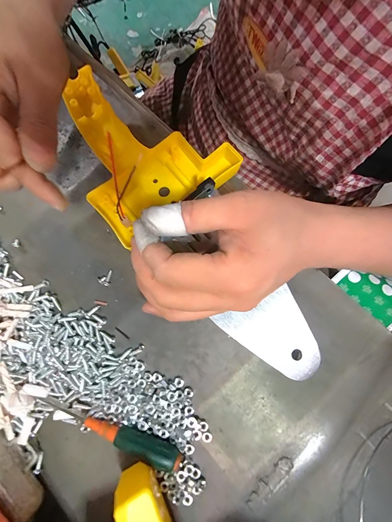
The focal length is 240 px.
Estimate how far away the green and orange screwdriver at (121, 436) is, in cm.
18.2
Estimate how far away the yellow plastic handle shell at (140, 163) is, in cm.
22.3
